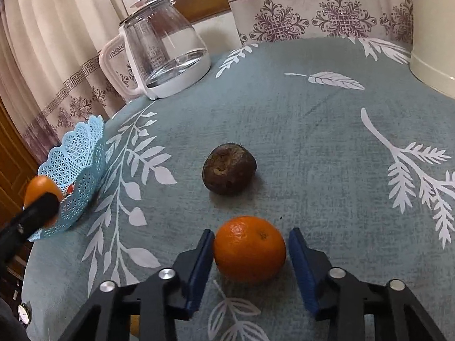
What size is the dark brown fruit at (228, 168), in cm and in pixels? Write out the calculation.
Actual span ~ 4.2 cm
Edge pixels: (215, 193), (242, 146)
Span in pixels = sqrt((242 - 215)**2 + (193 - 146)**2) = 54 px
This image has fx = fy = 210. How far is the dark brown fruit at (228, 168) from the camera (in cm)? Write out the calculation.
Distance from the camera = focal length * actual span / span in pixels = 210 * 4.2 / 54 = 16.3 cm
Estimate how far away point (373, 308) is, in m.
0.060
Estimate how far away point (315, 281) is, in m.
0.074
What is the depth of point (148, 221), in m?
0.168
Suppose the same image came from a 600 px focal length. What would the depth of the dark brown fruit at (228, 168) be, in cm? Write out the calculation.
Distance from the camera = focal length * actual span / span in pixels = 600 * 4.2 / 54 = 46.7 cm
